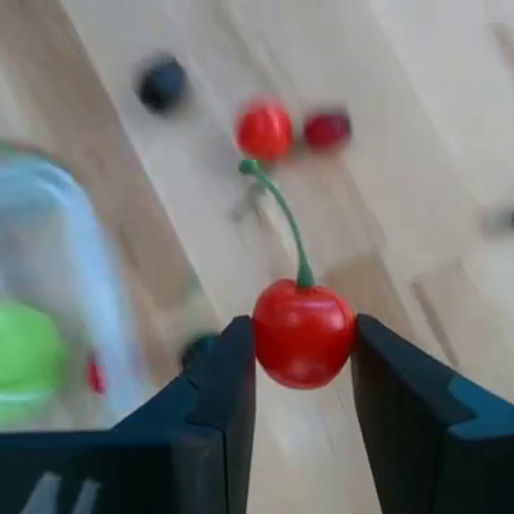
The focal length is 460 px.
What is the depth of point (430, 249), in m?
0.22
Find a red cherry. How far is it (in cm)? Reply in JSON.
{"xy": [266, 127], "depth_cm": 20.5}
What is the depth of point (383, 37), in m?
0.22
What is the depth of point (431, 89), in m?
0.22
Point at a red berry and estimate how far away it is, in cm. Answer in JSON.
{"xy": [327, 130], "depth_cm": 20.8}
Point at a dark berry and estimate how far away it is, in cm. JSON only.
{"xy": [162, 84], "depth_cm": 21.0}
